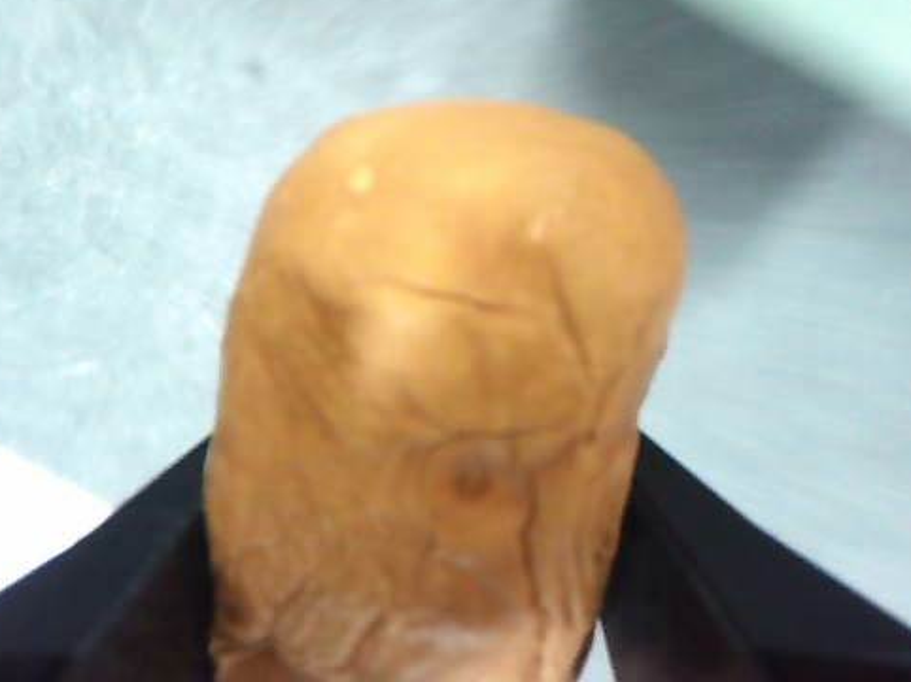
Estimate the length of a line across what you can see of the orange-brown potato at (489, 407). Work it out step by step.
Real size ≈ 4.3 cm
Edges: (223, 371), (635, 428)
Size in pixels = √((635 - 223)² + (428 - 371)²) = 416 px
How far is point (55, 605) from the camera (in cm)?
7.4
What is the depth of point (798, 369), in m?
0.196
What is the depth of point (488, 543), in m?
0.078
